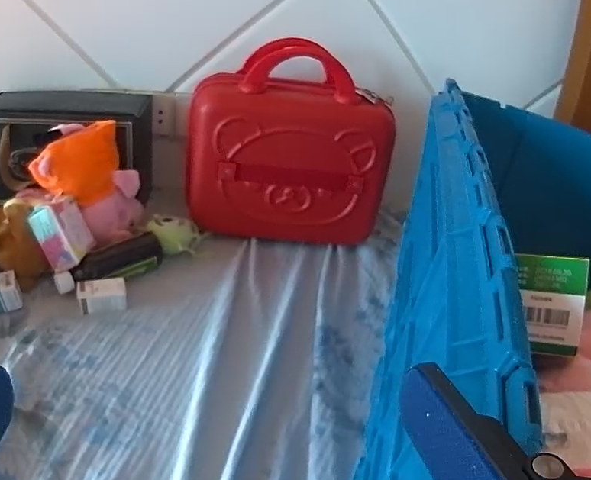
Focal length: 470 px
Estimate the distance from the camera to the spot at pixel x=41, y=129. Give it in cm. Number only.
59.6

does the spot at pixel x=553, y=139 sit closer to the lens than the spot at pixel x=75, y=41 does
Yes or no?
Yes.

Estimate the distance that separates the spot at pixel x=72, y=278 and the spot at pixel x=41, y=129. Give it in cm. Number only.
24.0

